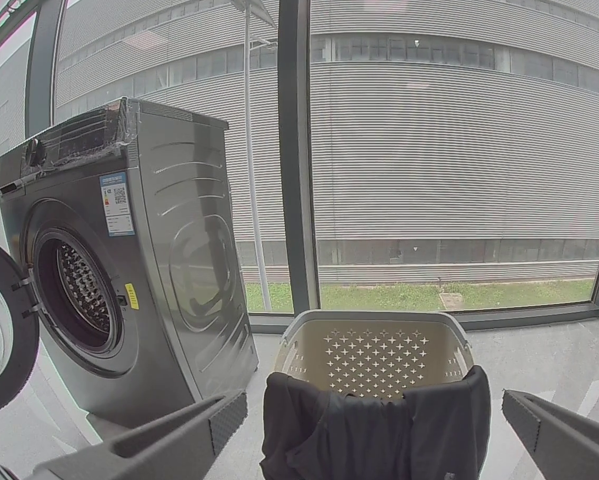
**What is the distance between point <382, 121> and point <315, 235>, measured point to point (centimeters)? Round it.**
51 centimeters

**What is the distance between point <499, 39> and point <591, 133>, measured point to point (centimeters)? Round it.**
58 centimeters

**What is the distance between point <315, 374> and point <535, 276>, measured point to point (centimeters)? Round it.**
106 centimeters

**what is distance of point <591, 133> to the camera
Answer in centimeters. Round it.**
70 centimeters

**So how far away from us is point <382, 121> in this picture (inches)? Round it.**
36 inches

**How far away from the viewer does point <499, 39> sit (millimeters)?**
719 millimeters

